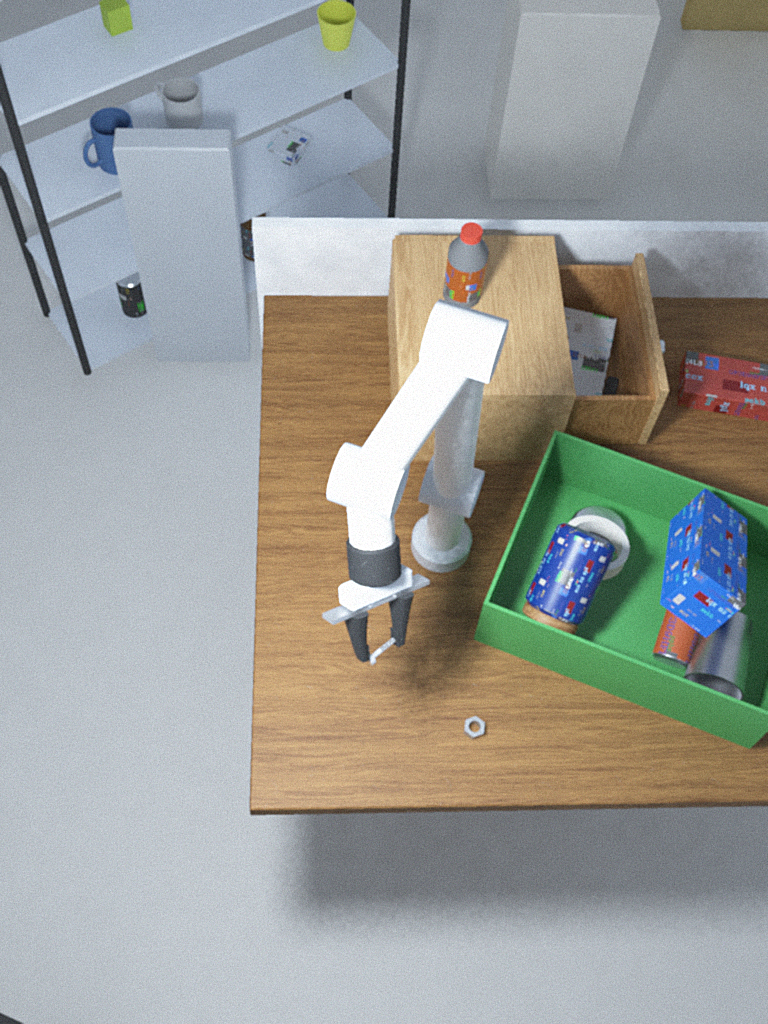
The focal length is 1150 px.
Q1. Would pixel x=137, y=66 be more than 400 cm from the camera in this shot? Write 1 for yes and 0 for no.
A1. 0

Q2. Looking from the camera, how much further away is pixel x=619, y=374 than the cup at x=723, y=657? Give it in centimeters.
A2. approximately 32 cm

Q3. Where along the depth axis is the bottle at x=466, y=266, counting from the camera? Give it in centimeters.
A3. approximately 162 cm

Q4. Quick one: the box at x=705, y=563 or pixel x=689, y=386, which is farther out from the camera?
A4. pixel x=689, y=386

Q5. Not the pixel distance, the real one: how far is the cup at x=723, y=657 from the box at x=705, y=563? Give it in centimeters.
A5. approximately 16 cm

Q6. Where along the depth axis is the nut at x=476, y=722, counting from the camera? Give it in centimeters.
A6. approximately 156 cm

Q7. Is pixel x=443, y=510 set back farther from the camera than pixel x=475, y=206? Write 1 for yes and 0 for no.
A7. 0

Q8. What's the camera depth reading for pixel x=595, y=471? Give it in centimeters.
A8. approximately 170 cm

